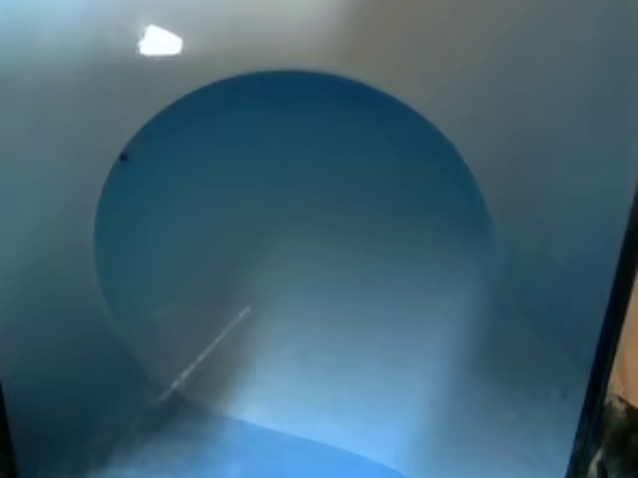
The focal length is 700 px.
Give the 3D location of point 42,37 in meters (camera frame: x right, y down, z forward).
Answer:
(-0.028, -0.020, 0.068)

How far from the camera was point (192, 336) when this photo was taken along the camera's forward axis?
83 mm

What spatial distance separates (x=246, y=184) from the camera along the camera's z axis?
74 mm

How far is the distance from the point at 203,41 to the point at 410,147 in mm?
23

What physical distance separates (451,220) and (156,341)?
0.121 ft

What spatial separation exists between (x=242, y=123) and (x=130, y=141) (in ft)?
0.040

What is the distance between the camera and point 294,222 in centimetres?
7.6

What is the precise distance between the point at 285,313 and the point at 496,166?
0.094 feet

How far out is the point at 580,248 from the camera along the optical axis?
7.7 centimetres

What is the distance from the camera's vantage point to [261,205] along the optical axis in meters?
0.075

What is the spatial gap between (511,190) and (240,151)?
29 millimetres

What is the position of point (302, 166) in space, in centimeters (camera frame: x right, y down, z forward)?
(-0.2, -0.8, 7.3)

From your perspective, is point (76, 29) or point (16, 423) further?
point (16, 423)

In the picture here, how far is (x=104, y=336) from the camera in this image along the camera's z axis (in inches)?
3.28

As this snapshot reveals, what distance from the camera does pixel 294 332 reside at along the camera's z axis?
8.2cm

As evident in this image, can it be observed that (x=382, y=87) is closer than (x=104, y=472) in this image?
Yes

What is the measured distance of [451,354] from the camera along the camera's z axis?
0.083 metres

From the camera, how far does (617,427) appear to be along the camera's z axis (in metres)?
0.091

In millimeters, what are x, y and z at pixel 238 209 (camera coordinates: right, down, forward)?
(-9, -3, 75)
